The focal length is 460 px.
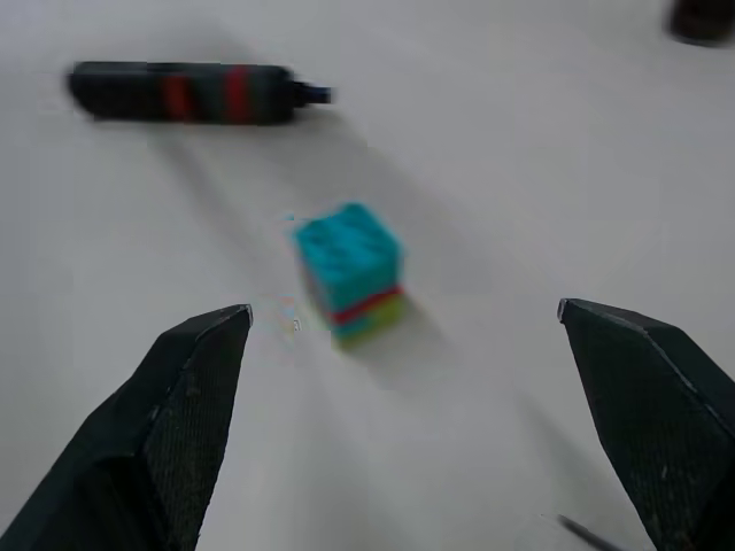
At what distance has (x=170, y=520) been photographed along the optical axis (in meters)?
0.062

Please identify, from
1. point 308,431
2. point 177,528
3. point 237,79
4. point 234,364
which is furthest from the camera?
point 237,79

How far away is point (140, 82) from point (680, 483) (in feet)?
1.107

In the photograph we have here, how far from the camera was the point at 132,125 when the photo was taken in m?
0.302

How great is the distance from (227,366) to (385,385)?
99 mm

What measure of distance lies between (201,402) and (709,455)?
75 millimetres

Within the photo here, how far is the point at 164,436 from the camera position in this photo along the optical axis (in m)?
0.062

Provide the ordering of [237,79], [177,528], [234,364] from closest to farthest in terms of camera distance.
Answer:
1. [177,528]
2. [234,364]
3. [237,79]

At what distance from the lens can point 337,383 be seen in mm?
176

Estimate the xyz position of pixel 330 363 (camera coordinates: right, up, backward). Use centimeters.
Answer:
(-1.3, -3.5, -18.3)

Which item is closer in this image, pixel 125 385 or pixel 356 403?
pixel 125 385

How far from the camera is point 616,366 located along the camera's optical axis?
0.265 ft

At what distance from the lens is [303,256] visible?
17.4 cm

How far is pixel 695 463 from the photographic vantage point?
62mm

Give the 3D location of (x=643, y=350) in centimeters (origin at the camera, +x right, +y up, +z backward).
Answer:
(4.6, -1.2, -7.2)

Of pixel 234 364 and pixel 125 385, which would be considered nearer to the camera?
pixel 125 385

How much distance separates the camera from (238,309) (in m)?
0.096

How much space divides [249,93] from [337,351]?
0.189m

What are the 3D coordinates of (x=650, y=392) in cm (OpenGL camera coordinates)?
(4.6, -1.9, -7.1)

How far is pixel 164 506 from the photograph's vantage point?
0.061 m

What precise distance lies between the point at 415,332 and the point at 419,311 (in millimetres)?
11

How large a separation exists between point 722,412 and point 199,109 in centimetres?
31.1
